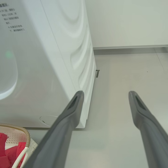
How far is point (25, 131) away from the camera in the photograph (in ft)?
1.218

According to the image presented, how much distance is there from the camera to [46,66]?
257 millimetres

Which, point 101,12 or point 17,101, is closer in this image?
point 17,101

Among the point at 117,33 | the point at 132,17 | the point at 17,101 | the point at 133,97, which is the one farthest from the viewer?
the point at 117,33

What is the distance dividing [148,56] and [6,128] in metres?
0.872

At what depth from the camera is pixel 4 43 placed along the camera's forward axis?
0.827ft

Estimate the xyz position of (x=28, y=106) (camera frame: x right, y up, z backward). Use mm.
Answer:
(-170, -70, -384)

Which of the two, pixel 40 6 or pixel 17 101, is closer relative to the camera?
pixel 40 6

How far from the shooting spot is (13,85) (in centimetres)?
34.0

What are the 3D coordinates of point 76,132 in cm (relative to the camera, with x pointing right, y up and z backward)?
(-2.8, -19.8, -47.8)

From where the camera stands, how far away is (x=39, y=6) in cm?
20.8

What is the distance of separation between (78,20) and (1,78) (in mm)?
295

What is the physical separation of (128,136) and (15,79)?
0.420 m

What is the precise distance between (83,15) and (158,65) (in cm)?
54.7

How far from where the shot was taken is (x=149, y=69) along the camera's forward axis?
26.34 inches

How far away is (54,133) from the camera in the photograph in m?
0.065

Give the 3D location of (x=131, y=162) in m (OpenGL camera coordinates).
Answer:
(0.156, -0.263, -0.358)

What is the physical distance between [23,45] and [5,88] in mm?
195

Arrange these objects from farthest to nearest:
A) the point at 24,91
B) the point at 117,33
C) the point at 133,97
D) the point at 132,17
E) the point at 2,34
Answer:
the point at 117,33 → the point at 132,17 → the point at 24,91 → the point at 2,34 → the point at 133,97

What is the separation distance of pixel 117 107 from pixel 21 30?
45.9 cm

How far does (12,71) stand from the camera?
30.7 centimetres

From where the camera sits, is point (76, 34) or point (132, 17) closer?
point (76, 34)

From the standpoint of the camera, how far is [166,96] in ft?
1.668
